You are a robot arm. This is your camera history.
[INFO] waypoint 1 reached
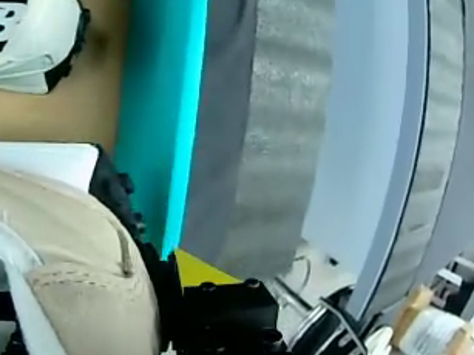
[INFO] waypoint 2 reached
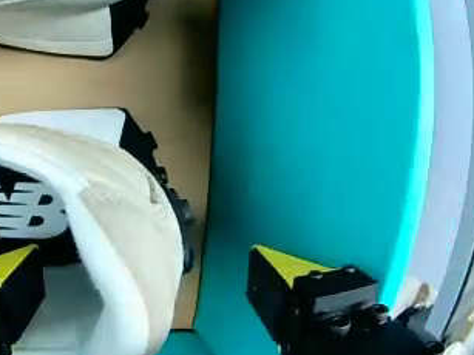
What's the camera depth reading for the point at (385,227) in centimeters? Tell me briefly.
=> The camera depth at the point at (385,227) is 8.7cm.
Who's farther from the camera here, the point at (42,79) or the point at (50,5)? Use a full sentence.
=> Of the point at (42,79) and the point at (50,5), the more remote from the camera is the point at (42,79).
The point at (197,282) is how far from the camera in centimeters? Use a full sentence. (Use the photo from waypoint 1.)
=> The picture puts the point at (197,282) at a depth of 10.3cm.
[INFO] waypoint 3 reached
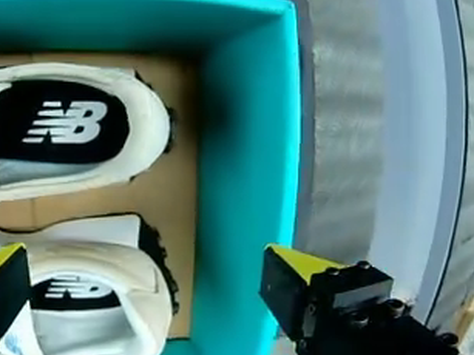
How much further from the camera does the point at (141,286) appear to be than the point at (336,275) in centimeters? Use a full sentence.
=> The range offset of the point at (141,286) beyond the point at (336,275) is 9.9cm.
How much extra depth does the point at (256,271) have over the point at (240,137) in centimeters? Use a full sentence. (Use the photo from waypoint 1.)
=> The distance from the camera to the point at (256,271) exceeds that to the point at (240,137) by 8.0cm.
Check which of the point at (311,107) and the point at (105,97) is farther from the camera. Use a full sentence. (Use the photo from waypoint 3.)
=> In terms of distance to the camera, between the point at (311,107) and the point at (105,97) the larger belongs to the point at (311,107).
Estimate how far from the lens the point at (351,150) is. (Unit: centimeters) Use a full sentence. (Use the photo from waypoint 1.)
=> From where the picture was taken, the point at (351,150) is about 72.7cm away.
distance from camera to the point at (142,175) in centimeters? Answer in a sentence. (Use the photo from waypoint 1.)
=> The distance between the camera and the point at (142,175) comes out to 20.2cm.
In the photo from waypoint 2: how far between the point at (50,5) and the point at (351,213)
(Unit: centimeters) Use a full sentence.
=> Measured point to point, the point at (50,5) and the point at (351,213) are 13.1cm apart.
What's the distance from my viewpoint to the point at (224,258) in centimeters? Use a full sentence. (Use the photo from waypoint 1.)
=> The distance from the camera to the point at (224,258) is 38.1cm.
